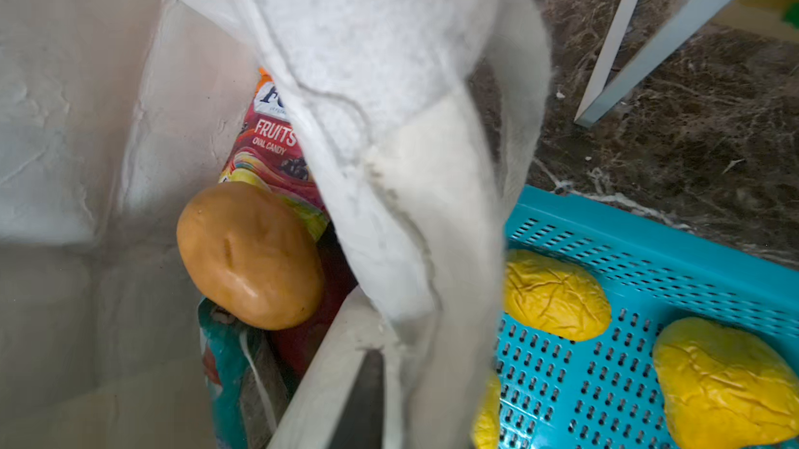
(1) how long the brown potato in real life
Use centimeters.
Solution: 8.3 centimeters
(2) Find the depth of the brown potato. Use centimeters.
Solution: 16.1 centimeters
